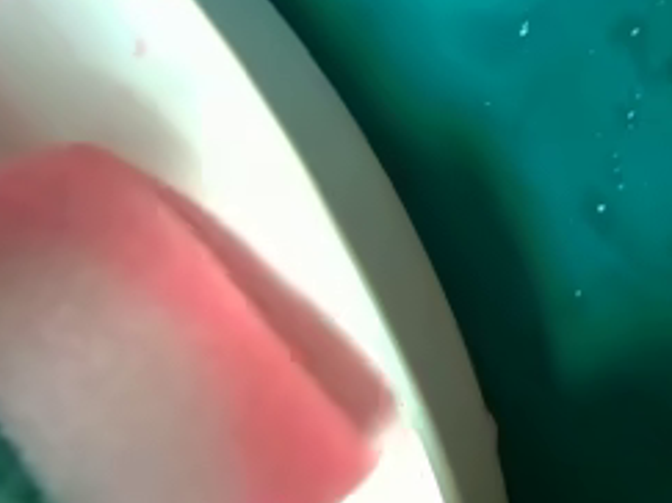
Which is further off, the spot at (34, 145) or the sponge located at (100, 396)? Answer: spot at (34, 145)
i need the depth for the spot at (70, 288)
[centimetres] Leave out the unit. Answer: 9.7
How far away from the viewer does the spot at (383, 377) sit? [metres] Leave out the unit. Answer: 0.098
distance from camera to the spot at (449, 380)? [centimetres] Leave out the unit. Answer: 8.9
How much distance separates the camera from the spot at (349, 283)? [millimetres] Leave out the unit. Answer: 95
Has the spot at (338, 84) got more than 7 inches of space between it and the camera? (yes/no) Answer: no
